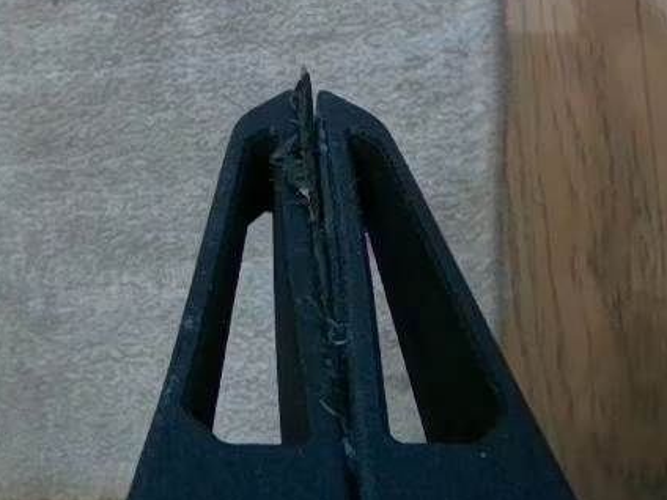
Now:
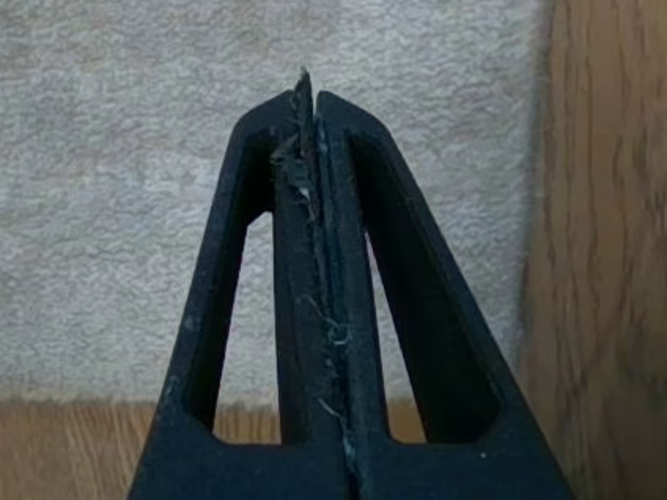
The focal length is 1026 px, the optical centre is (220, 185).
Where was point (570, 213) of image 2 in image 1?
[537, 313]
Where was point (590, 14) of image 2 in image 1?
[537, 137]
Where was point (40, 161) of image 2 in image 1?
[71, 271]
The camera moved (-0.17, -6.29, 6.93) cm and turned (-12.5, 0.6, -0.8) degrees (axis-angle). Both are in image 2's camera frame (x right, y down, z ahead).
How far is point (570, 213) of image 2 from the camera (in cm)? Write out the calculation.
Match in image 1: (537, 313)
Lens distortion: small
With the camera's turn undone = (537, 313) rotated by (12.5, -0.6, 0.8) degrees = (524, 92)
Parallax in y = 92 - 213 = -121 px
Pixels from centre = 92 - 185 = -93 px
Depth = (focal length * move down - pixels from centre * move ahead) / parallax = (1026 * (-6.29) - (-93) * 6.93) / (-121) = (-6453.54 - (-644.49)) / (-121) = -5809.05 / (-121) = 48.0 cm
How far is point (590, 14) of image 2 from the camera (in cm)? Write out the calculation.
Match in image 1: (537, 137)
Lens distortion: small
With the camera's turn undone = (537, 137) rotated by (12.5, -0.6, 0.8) degrees = (538, -88)
Parallax in y = -88 - 14 = -102 px
Pixels from centre = -88 - 185 = -273 px
Depth = (focal length * move down - pixels from centre * move ahead) / parallax = (1026 * (-6.29) - (-273) * 6.93) / (-102) = (-6453.54 - (-1891.89)) / (-102) = -4561.65 / (-102) = 44.7 cm
